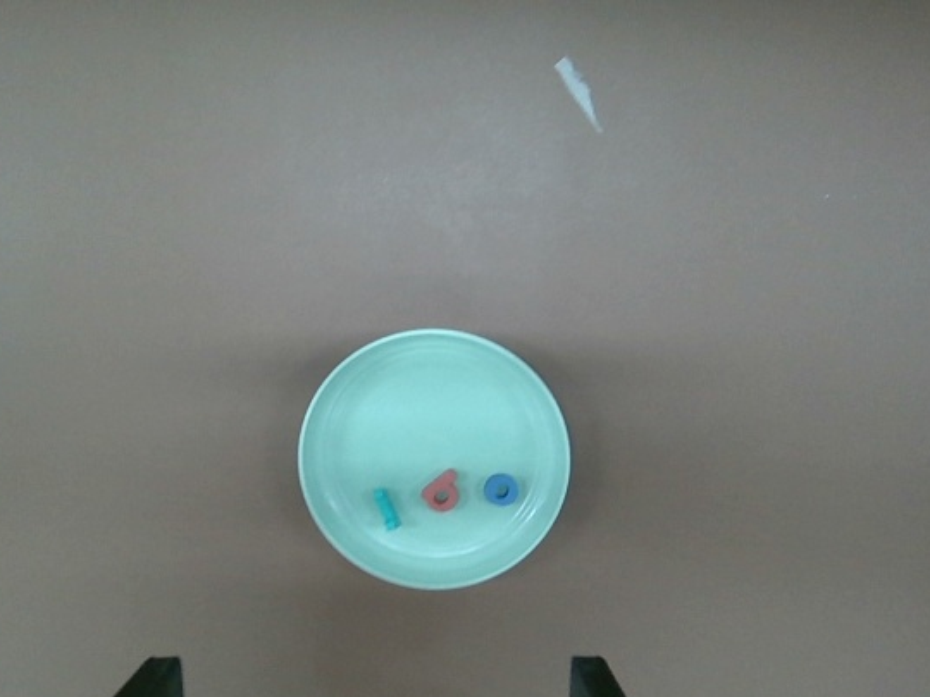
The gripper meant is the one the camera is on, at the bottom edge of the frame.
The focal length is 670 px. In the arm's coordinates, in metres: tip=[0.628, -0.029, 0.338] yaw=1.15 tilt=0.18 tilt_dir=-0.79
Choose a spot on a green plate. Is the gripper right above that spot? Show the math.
Green plate: pixel (424, 403)
Spot straight below the gripper: (436, 384)
Error right in the picture ≈ -0.009 m
Error up in the picture ≈ -0.014 m
Picture right, in the arm's axes = (cos(yaw), sin(yaw)) = (cos(1.15), sin(1.15)) = (0.408, 0.913)
Picture up, in the arm's axes = (-sin(yaw), cos(yaw)) = (-0.913, 0.408)
Move = error right × picture right + error up × picture up = -0.009 × (0.408, 0.913) + (-0.014) × (-0.913, 0.408) = (0.009, -0.014) m
Target = tip + move = (0.628, -0.029) + (0.009, -0.014) = (0.637, -0.043) m
Length of the move = √(0.009² + (-0.014)²) = 0.017 m
Lined up (within 0.02 m)? 0.017 < 0.02, so yes
